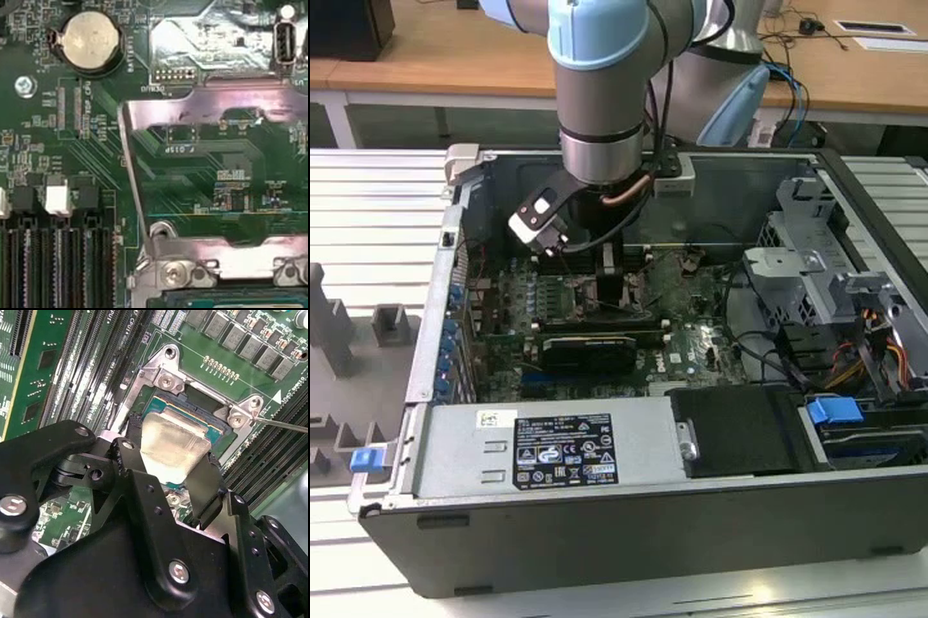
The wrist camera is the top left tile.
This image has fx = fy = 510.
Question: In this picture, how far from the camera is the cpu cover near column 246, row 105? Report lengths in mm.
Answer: About 168 millimetres.

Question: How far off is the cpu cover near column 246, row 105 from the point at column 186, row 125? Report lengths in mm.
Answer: About 22 millimetres.

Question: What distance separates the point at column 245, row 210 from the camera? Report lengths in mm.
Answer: About 166 millimetres.

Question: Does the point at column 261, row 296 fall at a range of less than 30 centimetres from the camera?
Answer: Yes.

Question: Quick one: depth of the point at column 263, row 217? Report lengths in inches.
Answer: About 6.5 inches.

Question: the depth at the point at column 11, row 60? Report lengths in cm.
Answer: About 18.5 centimetres.

